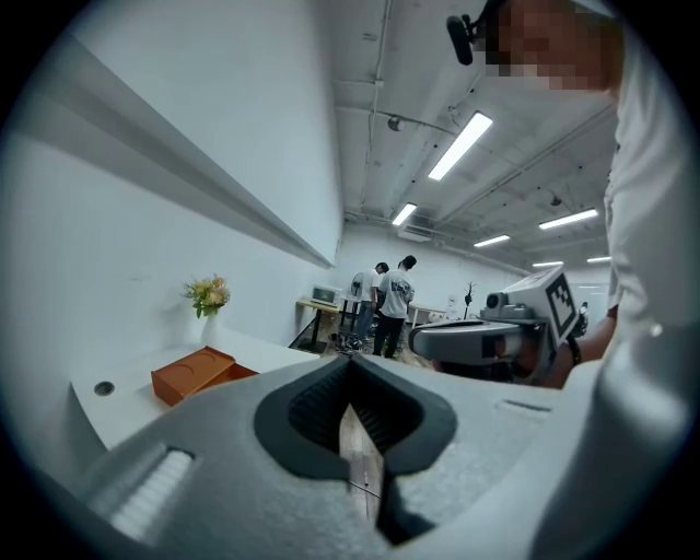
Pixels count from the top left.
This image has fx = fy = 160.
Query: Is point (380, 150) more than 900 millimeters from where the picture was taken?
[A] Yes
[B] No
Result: A
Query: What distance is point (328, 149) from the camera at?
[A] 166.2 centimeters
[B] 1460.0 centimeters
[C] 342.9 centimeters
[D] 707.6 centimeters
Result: A
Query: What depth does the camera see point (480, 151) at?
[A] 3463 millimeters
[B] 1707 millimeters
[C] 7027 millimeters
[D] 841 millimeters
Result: B
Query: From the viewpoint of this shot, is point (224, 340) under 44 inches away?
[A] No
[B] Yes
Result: B
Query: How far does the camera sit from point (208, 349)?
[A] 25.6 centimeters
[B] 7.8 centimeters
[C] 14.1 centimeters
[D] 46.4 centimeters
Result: D
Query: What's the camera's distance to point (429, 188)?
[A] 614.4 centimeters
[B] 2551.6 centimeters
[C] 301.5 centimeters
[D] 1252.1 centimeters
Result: C
